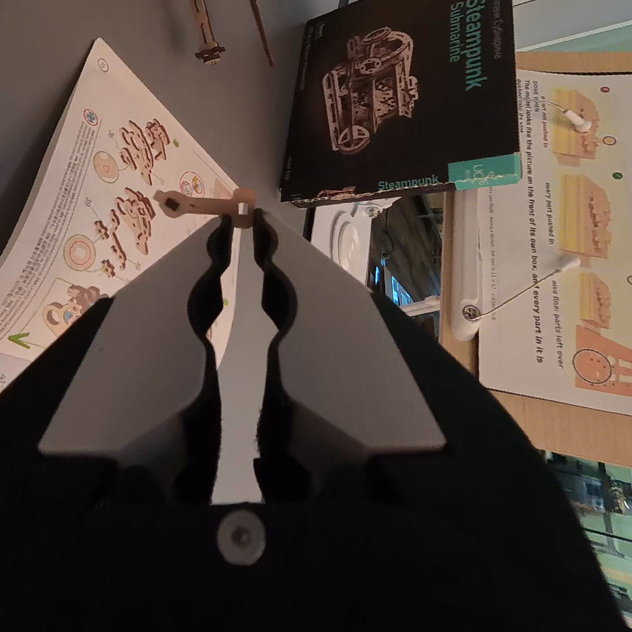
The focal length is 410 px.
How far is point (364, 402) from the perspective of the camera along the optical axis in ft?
0.25

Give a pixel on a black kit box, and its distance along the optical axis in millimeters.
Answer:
(404, 101), 303 millimeters

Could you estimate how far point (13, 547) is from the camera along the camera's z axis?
0.05 metres

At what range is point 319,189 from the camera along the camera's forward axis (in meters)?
0.32

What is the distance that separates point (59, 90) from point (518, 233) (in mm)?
325

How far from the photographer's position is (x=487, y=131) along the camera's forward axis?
0.27 meters

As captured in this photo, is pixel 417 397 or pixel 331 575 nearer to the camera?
pixel 331 575

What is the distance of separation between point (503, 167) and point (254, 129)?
0.17 meters

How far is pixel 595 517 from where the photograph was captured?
168.85 inches

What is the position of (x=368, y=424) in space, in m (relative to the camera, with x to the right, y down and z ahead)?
(0.007, 0.017, 0.073)

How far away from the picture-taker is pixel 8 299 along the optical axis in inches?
5.22

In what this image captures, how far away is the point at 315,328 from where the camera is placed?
8.9 centimetres

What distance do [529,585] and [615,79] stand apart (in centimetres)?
45.4

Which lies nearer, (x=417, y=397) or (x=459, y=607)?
(x=459, y=607)

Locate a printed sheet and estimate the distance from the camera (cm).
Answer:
(616, 238), 33.9 cm

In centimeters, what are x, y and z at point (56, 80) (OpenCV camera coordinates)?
(-11.4, -10.3, 14.9)

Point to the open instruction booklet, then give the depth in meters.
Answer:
(97, 207), 0.161 meters

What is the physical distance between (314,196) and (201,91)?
0.12 m

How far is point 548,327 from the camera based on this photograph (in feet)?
1.06
